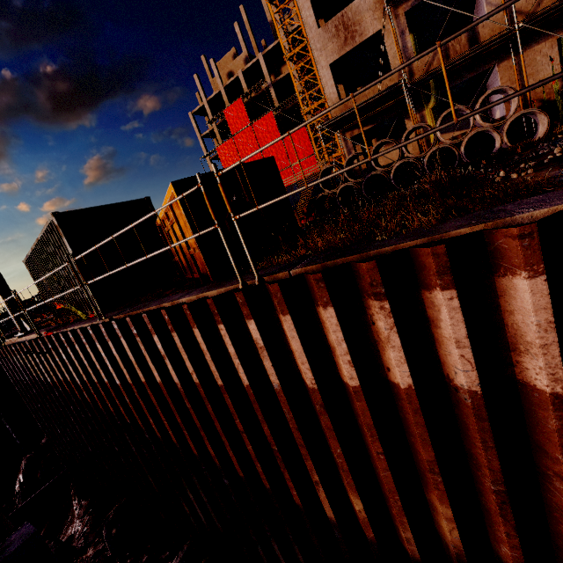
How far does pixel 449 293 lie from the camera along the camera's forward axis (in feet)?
6.94

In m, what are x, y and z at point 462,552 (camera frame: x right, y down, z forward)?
(1.88, 2.83, 2.93)

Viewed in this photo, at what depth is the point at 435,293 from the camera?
2.21 m

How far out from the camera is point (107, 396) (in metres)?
6.27

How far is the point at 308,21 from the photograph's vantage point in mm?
15445

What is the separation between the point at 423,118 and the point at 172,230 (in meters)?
14.8

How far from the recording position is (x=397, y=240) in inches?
105

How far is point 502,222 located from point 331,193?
1204 centimetres

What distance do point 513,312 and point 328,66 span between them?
60.4 feet

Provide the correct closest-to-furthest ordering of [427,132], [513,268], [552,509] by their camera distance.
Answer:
1. [513,268]
2. [427,132]
3. [552,509]

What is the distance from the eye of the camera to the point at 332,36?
1515cm

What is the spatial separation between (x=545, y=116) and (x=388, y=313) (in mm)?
11635

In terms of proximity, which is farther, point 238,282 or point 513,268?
point 238,282

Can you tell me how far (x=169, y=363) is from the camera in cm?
444

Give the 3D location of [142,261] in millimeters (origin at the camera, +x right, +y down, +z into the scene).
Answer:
(-3909, -558, 7941)

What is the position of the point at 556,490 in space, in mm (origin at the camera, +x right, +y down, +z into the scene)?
(2249, 1709, 2303)

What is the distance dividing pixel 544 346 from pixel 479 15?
2264cm

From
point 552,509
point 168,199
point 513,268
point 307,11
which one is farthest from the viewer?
point 307,11

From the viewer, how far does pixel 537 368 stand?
2031 millimetres

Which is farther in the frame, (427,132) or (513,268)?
(427,132)

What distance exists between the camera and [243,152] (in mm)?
44625

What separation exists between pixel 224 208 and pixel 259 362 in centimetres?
252

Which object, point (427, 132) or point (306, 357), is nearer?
point (427, 132)
